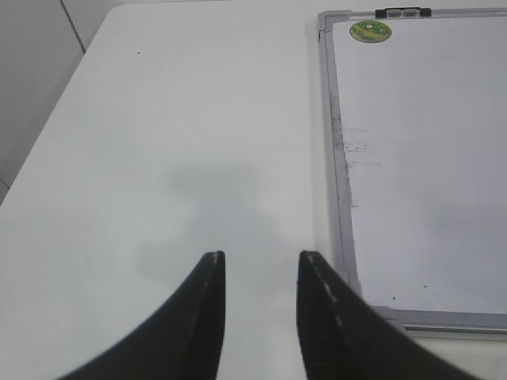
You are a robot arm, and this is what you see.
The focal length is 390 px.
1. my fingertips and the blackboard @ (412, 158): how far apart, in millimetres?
326
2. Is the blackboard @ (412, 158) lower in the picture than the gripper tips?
no
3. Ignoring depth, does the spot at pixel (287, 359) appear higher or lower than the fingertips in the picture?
lower
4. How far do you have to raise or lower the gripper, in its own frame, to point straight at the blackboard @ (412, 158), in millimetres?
50 down
